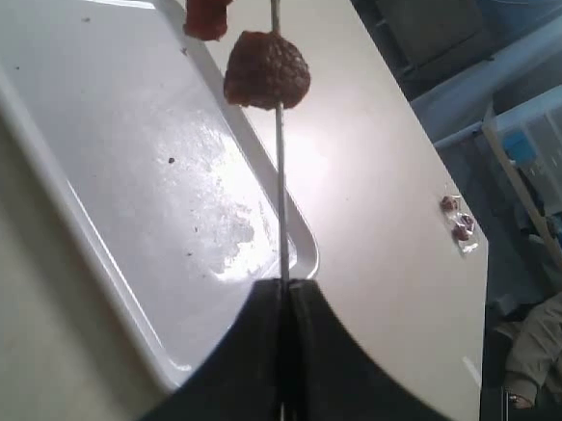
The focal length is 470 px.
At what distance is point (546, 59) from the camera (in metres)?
1.945

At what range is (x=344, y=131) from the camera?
566 millimetres

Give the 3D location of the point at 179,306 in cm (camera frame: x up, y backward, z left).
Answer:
(-5.3, -26.6, 5.6)

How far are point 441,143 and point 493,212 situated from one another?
1.135 feet

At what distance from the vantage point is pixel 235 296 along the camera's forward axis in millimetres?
305

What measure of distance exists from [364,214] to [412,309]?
0.112 meters

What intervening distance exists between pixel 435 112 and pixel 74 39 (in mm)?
2039

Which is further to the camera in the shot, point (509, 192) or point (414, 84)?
point (414, 84)

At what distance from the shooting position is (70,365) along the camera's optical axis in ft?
0.687

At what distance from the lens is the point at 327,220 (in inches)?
17.43

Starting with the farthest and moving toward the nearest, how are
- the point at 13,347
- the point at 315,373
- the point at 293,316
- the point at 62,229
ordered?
the point at 62,229 > the point at 13,347 > the point at 293,316 > the point at 315,373

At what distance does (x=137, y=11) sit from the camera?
1.111 ft

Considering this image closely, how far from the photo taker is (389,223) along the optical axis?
0.559m

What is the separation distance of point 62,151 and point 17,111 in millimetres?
28

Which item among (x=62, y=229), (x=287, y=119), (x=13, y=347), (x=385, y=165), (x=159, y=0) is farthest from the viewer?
(x=385, y=165)

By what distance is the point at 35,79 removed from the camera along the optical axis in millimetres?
249

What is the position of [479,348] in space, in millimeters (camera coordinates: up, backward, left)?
(-176, -625, -255)

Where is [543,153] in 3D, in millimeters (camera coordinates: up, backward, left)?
(193, -1609, -884)

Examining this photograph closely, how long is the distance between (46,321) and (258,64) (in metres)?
0.153

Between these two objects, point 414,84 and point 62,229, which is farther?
point 414,84

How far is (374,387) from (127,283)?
0.195 metres

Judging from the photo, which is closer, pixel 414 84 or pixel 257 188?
pixel 257 188

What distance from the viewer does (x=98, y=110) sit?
0.274m
